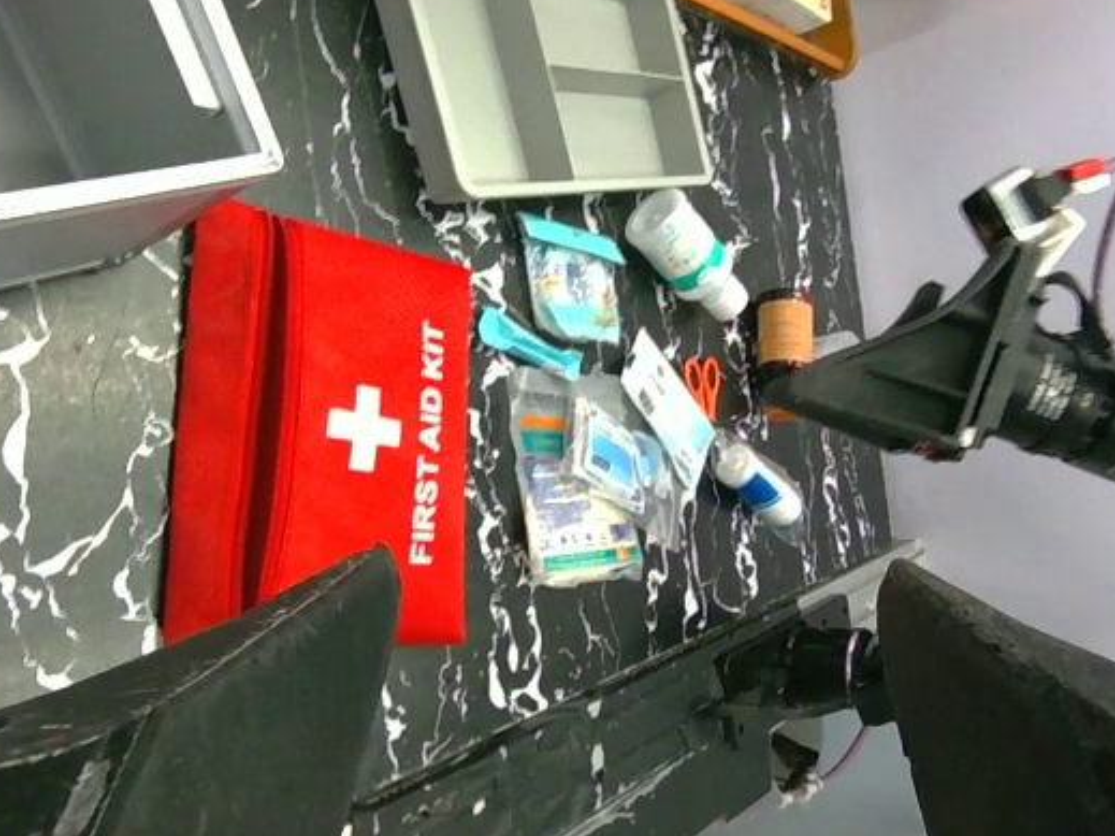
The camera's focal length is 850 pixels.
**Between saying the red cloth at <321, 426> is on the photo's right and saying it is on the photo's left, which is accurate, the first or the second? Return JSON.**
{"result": "the second"}

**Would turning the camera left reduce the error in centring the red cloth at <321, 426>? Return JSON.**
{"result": "yes"}

